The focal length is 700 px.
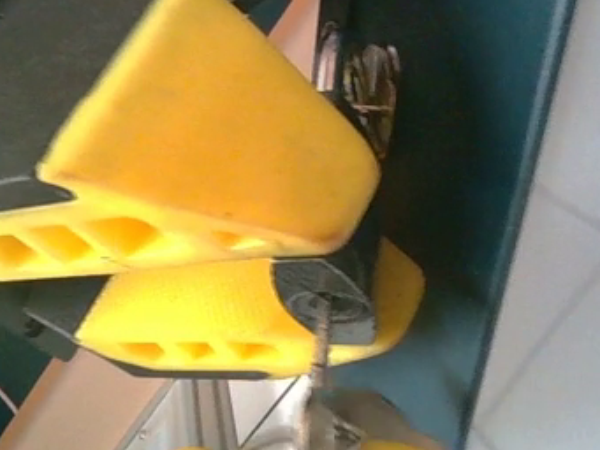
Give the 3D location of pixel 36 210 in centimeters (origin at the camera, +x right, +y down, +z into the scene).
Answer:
(-3.4, -0.2, 8.8)

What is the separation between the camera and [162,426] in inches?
25.38

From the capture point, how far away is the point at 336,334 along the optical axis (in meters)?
0.109

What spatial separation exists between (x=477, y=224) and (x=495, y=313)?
0.046 ft

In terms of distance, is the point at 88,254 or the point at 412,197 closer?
the point at 88,254

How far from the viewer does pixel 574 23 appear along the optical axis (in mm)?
87

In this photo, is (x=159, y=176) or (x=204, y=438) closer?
(x=159, y=176)

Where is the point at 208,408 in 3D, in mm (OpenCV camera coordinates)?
(-77, 153, 577)

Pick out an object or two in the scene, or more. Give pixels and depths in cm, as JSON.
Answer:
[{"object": "thin key", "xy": [319, 355], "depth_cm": 10.3}, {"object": "blue box", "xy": [463, 60], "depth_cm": 10.3}]

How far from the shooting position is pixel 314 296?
99 millimetres

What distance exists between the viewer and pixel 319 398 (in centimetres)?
10.3

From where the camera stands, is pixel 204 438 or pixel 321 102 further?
pixel 204 438

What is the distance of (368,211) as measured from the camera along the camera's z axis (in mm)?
104

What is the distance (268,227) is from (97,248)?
0.97 inches

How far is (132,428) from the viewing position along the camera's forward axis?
69.7 cm

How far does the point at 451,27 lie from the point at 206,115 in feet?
0.137

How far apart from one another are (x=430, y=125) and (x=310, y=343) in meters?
0.041

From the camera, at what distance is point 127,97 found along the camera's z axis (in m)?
0.084
